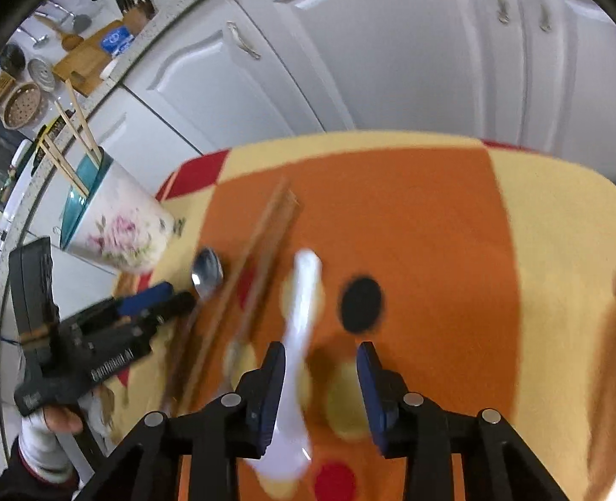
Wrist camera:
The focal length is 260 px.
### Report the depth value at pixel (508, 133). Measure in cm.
~37.6 centimeters

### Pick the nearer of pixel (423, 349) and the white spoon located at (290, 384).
pixel (423, 349)

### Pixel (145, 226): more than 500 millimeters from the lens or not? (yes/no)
no

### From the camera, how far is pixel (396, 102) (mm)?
~446 millimeters

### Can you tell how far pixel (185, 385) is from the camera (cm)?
~17.6 centimeters

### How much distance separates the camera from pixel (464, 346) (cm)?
~10.7 centimeters

